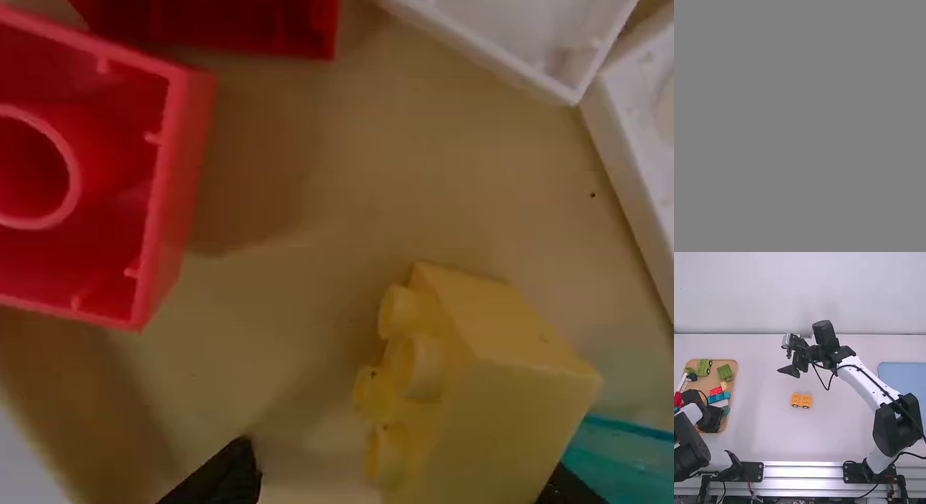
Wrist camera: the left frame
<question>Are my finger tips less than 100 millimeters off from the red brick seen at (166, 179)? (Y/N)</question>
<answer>Y</answer>
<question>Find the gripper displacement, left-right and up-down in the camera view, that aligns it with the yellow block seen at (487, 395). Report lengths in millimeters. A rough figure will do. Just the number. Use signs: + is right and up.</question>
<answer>[+14, +34]</answer>
